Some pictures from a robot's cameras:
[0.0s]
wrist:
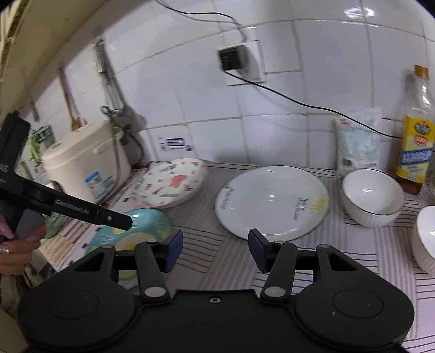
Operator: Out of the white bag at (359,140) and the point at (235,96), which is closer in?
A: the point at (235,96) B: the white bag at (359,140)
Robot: B
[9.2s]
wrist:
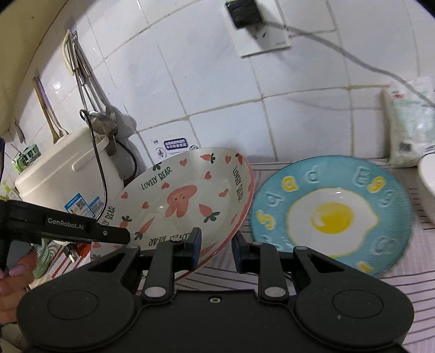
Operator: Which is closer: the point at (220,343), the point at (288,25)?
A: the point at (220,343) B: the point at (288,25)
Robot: A
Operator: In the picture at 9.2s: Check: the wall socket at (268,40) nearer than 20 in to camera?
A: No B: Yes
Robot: B
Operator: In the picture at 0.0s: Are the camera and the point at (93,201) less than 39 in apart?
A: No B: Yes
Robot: B
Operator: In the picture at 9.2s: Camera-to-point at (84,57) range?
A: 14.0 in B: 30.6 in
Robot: A
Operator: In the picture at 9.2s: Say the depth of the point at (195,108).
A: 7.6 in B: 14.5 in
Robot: B
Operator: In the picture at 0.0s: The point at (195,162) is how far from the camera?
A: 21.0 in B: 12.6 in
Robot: A
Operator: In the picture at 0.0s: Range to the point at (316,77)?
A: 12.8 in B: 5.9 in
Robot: A
